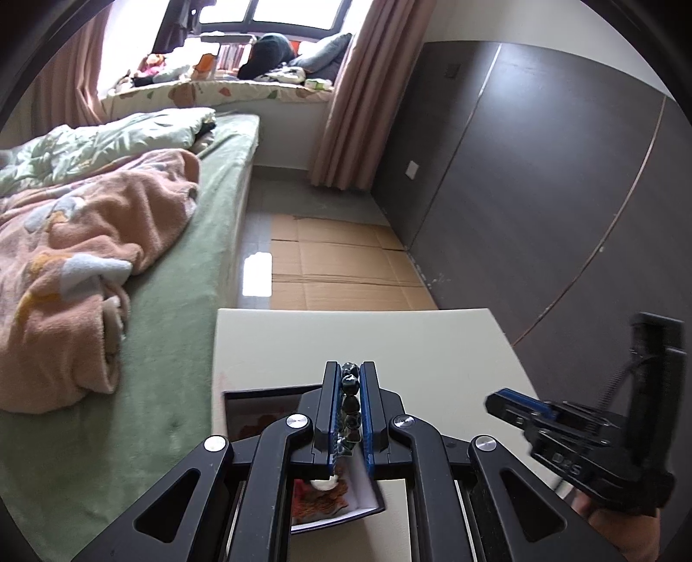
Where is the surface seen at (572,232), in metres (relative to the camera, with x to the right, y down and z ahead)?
(0.624, -0.189, 0.524)

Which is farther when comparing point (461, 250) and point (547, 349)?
point (461, 250)

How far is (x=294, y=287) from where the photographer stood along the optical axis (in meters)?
0.999

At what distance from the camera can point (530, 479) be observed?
0.155 ft

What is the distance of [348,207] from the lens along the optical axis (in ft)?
5.165

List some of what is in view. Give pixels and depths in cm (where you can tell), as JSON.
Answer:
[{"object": "dark wardrobe wall", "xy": [540, 194], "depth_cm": 61.4}, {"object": "cream table", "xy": [389, 341], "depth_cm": 34.2}, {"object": "black jewelry box", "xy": [259, 402], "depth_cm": 19.8}, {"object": "green sheet", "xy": [173, 302], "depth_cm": 28.5}, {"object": "dark beaded bracelet", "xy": [350, 404]}]

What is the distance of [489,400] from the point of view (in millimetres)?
185

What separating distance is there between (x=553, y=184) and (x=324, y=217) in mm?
1142

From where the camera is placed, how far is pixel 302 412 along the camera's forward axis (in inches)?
3.47

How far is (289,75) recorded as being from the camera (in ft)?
3.956

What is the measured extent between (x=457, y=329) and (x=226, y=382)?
0.334m

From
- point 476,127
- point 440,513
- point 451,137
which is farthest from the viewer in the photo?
point 451,137

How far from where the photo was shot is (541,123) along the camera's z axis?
0.543 m

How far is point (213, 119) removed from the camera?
2.594 feet

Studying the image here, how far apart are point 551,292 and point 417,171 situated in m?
0.951

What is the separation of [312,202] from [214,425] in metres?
1.478

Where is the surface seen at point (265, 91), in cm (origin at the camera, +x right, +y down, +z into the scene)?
(-47.8, -121.8, 113.8)

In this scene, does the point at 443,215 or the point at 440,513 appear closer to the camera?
the point at 440,513
